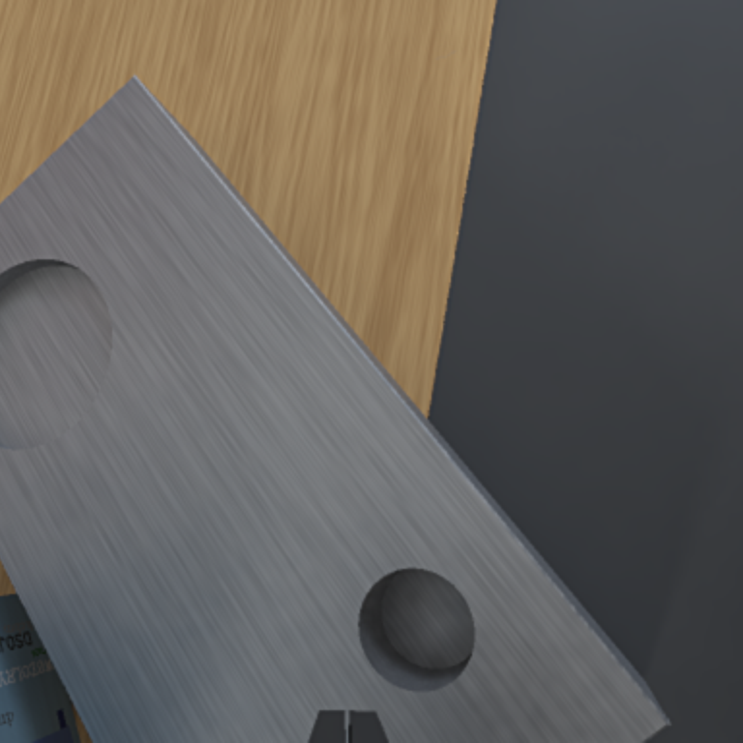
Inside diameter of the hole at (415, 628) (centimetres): 2.2 centimeters
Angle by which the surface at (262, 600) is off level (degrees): 0 degrees
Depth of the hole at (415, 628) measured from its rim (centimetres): 2.0 centimeters
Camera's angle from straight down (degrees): 18 degrees
